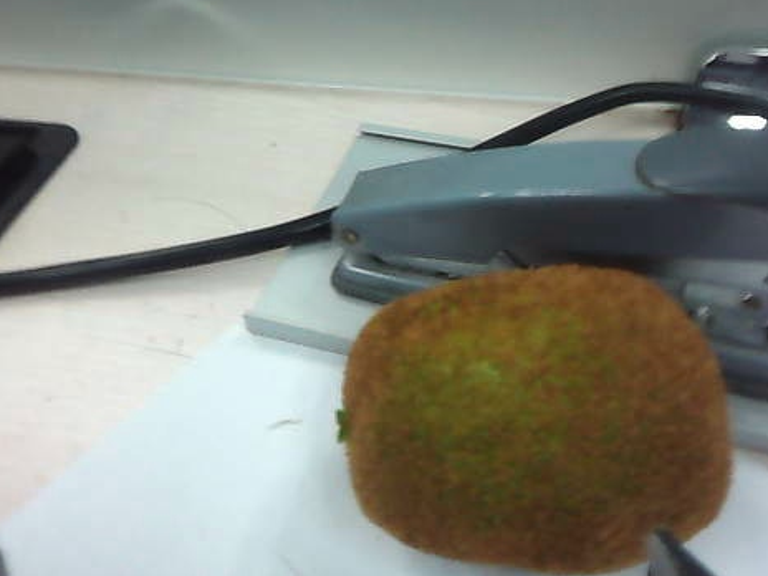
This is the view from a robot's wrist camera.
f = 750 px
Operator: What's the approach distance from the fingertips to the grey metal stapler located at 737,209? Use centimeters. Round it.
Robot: 7 cm
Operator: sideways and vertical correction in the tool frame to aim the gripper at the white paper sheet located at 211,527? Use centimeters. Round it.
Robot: left 3 cm, down 5 cm
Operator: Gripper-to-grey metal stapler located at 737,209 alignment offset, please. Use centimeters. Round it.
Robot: right 7 cm, up 1 cm
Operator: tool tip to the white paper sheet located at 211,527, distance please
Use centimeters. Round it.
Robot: 7 cm
